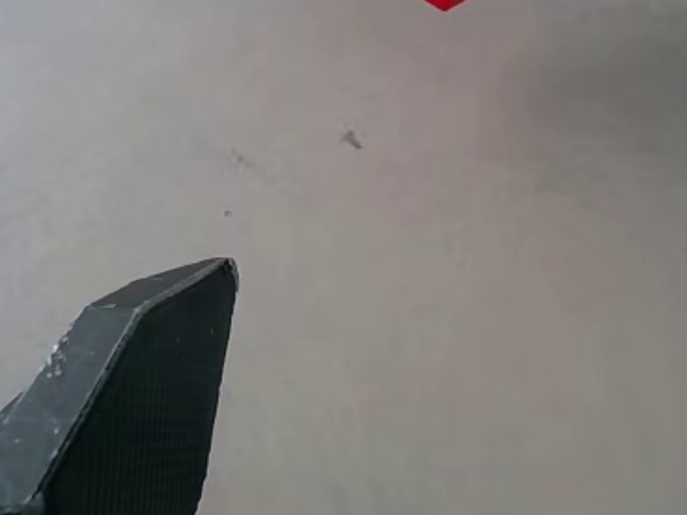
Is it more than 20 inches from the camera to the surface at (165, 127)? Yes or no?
no
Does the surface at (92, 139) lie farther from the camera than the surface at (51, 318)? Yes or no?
yes
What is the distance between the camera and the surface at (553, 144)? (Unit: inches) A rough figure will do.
~10 inches
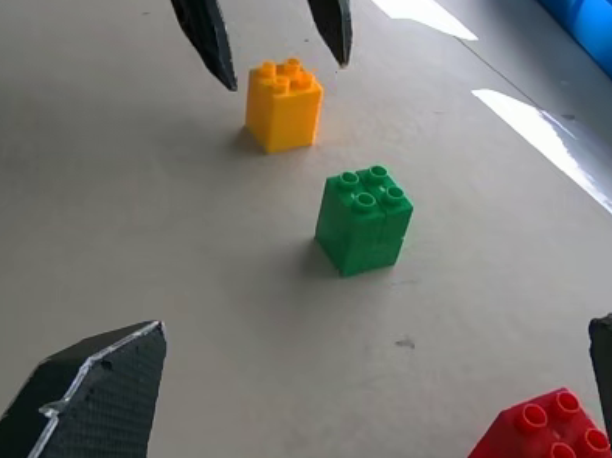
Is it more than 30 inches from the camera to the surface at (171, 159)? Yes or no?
no
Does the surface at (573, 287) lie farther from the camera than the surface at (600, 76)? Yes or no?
no
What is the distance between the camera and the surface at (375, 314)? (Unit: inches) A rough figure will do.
~10 inches
